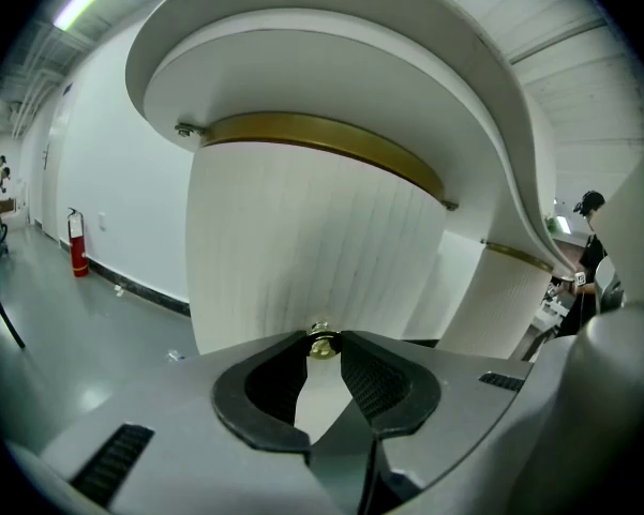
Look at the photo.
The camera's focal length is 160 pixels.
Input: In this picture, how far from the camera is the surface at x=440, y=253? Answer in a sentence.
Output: The depth is 0.703 metres.
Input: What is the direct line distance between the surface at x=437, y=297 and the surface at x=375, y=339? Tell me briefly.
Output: Looks like 0.933 metres.
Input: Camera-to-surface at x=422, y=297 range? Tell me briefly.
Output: Maybe 0.765 metres.
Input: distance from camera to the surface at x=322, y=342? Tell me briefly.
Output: Roughly 0.098 metres.
